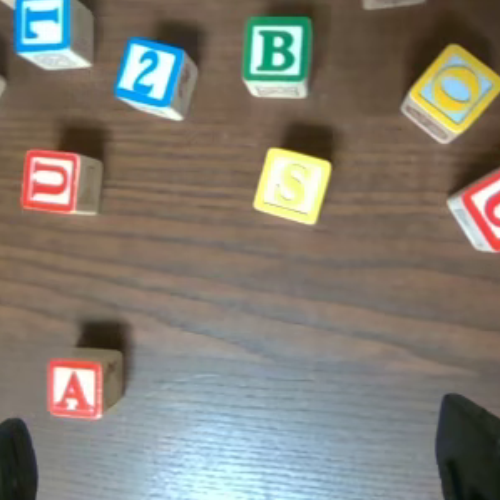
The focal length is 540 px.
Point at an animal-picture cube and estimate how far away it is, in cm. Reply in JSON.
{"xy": [54, 20], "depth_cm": 27.2}
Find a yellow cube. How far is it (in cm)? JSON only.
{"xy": [296, 174], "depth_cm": 25.1}
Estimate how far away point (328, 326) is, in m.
0.281
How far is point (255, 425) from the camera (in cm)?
29.1
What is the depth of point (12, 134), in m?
0.313
